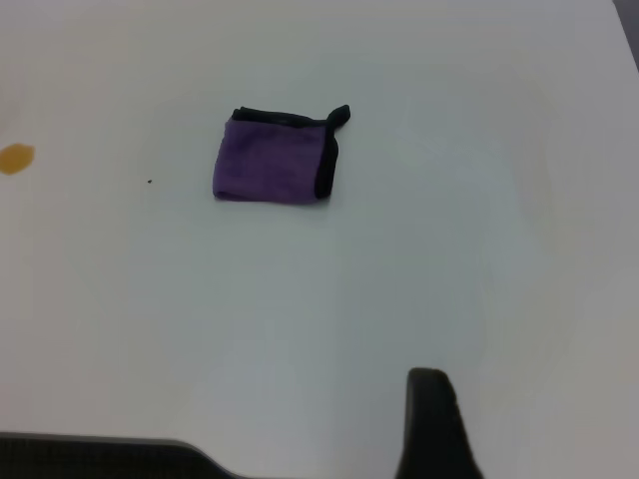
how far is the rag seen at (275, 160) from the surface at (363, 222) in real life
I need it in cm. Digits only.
10.5
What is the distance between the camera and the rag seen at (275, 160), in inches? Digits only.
22.6
